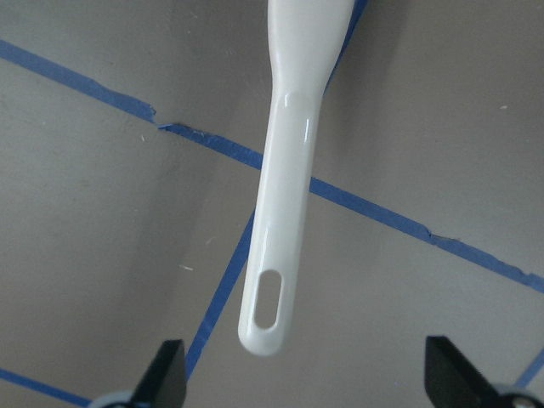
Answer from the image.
Before grasping the white brush handle at (307, 29), what lateral and vertical alignment move is needed? -> Right by 0.2 centimeters / up by 13.3 centimeters
Quick one: depth of the white brush handle at (307, 29)? -> 17.2 centimeters
